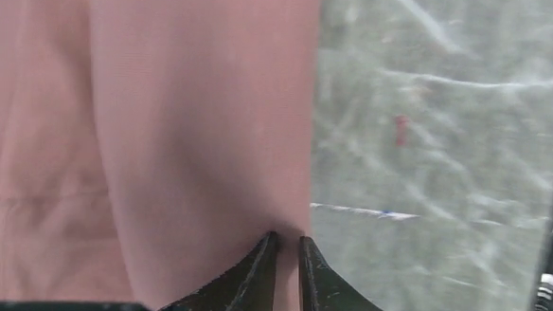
[INFO] left or right from the jaws to the pink fabric located at column 156, row 88: left
[INFO] fingers to the pink fabric located at column 156, row 88 forward along the gripper's axis (inches): 1.8
